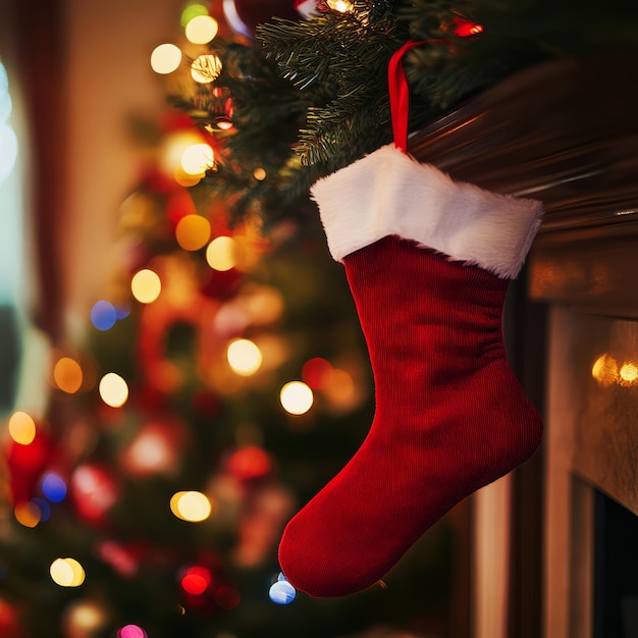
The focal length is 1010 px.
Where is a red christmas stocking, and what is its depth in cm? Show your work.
Position in the image: (417, 363)
Endpoints: (380, 577), (447, 176)
Size in the image = √((447 − 380)² + (577 − 176)²) = 407 px
Real size ≈ 40.1 cm
Distance from the camera = focal length × real size / size in the image = 1010 × 40.1 / 407 = 99.5 cm
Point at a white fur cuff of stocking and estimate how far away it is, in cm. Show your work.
Position in the image: (425, 212)
Endpoints: (311, 190), (535, 234)
Size in the image = √((535 − 311)² + (234 − 190)²) = 228 px
Real size ≈ 21.9 cm
Distance from the camera = focal length × real size / size in the image = 1010 × 21.9 / 228 = 97.0 cm
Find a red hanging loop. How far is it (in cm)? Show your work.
Position in the image: (400, 95)
Endpoints: (399, 148), (406, 42)
Size in the image = √((406 − 399)² + (148 − 42)²) = 106 px
Real size ≈ 9.8 cm
Distance from the camera = focal length × real size / size in the image = 1010 × 9.8 / 106 = 93.4 cm
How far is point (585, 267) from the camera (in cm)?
113.4
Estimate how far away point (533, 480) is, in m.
1.401
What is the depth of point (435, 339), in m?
0.988
